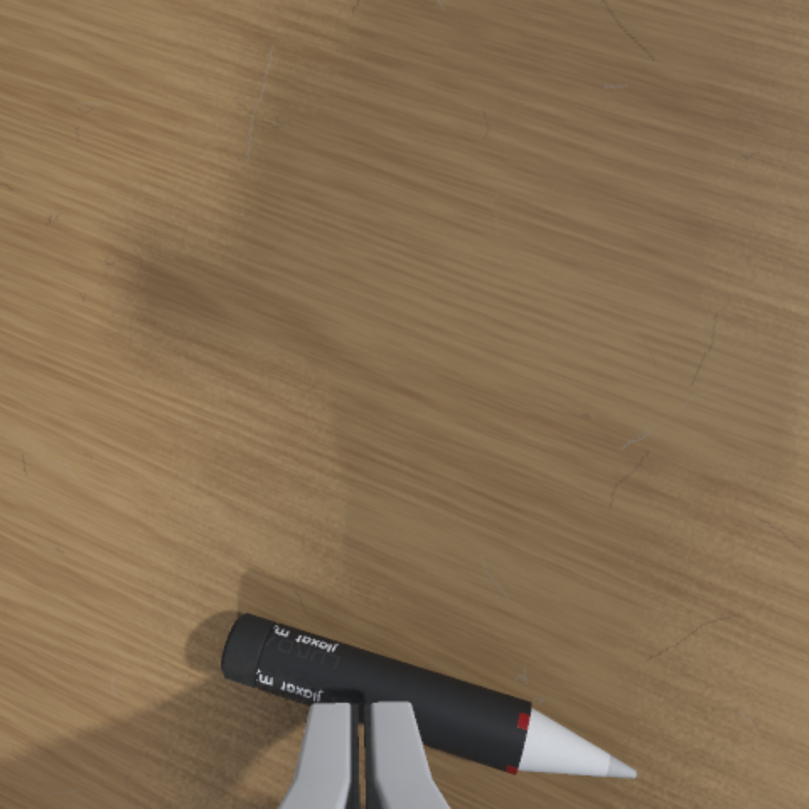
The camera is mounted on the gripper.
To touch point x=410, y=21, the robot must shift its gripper 1.0 cm to the right, 12.6 cm up and 4.9 cm forward.
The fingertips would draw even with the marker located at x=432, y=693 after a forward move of 1.2 cm.
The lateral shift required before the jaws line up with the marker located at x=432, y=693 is 1.4 cm to the right.
